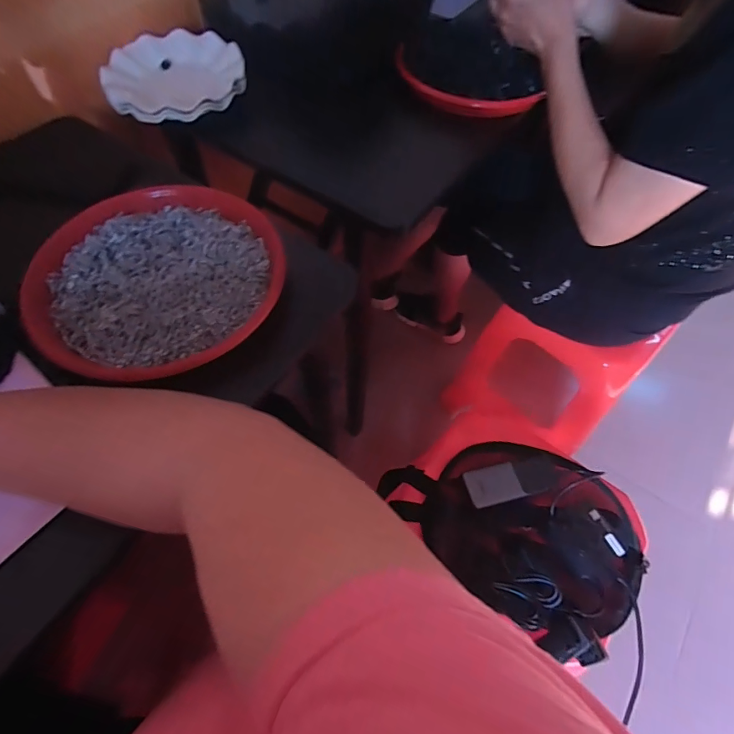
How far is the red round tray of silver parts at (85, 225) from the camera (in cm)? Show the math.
Opposite edges: (21, 283), (284, 283)
Real span ≈ 26.1 cm
Span in the image = 284 − 21 = 263 px
Focal length ≈ 430 px
Distance = focal length × real span / span in the image = 430 × 26.1 / 263 = 42.7 cm
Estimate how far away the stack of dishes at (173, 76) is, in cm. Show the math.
Opposite edges: (99, 81), (245, 72)
Real span ≈ 20.1 cm
Span in the image = √((245 − 99)² + (81 − 72)²) = 146 px
Distance = focal length × real span / span in the image = 430 × 20.1 / 146 = 59.2 cm
